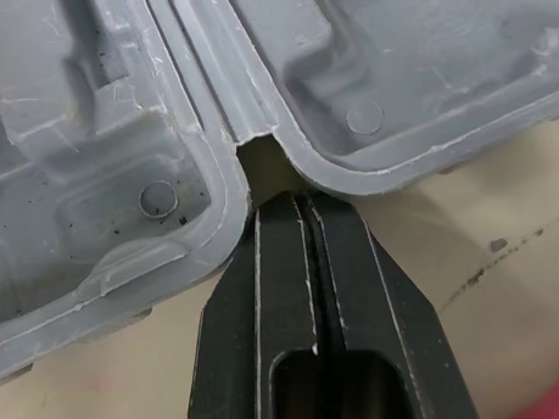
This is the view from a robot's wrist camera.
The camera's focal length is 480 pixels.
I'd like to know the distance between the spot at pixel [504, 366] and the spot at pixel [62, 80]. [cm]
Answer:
10.5 cm
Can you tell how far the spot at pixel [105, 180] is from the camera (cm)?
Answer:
10.3 cm
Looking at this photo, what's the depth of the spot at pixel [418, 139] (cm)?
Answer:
8.9 cm
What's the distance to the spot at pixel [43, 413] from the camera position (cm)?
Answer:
9.2 cm
